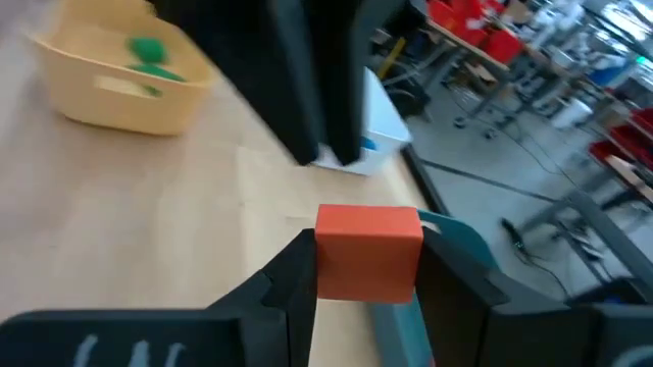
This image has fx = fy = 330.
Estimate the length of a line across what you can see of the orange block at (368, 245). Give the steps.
Real size ≈ 2.9 cm
Edge pixels: (367, 300), (370, 206)
Size in pixels = √((370 - 367)² + (300 - 206)²) = 94 px
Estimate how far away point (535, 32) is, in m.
2.874
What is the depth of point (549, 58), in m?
3.137
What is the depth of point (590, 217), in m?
2.173
